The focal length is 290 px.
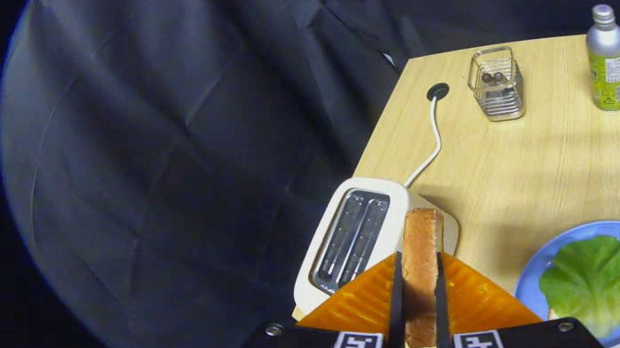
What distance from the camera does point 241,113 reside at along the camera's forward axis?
84.3 cm

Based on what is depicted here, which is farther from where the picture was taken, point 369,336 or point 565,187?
point 565,187

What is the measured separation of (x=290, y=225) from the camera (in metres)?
0.946

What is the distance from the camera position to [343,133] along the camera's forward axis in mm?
1042

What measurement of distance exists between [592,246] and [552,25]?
0.587 metres

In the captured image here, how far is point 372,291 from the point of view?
0.110 metres

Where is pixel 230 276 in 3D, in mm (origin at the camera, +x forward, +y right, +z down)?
(844, -275, 360)

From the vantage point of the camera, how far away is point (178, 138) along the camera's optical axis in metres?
0.784

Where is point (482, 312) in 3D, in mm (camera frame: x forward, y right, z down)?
(78, 53, 59)

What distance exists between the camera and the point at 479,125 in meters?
0.448

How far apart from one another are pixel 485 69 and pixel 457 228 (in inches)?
11.76

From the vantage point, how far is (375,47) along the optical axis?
0.909 meters

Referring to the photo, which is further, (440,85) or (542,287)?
(440,85)

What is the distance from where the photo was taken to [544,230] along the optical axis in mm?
288

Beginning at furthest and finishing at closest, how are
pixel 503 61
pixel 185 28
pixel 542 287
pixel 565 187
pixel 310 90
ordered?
pixel 310 90, pixel 185 28, pixel 503 61, pixel 565 187, pixel 542 287

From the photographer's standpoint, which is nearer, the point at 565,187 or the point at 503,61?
the point at 565,187

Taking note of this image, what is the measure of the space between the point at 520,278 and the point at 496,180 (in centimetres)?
18.8

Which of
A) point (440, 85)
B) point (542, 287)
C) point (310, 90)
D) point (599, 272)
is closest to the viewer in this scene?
point (599, 272)

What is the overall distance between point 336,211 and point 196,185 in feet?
1.877

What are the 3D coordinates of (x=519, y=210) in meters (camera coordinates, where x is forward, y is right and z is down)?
(0.330, 0.284, 0.070)

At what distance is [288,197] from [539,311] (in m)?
0.783

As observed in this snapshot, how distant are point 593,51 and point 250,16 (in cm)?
89.5

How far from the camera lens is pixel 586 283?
191 millimetres
